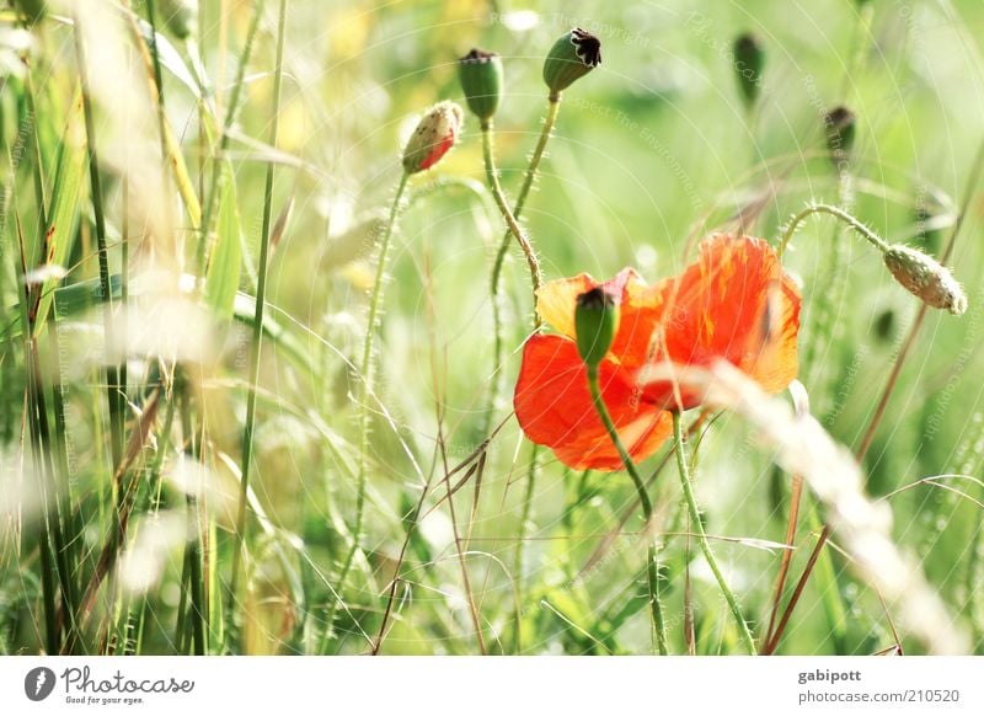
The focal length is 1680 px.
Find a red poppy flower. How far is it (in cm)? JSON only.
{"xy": [648, 334], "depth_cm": 35.8}
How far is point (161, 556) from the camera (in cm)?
40.5
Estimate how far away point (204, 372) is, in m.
0.395
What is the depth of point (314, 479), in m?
0.456
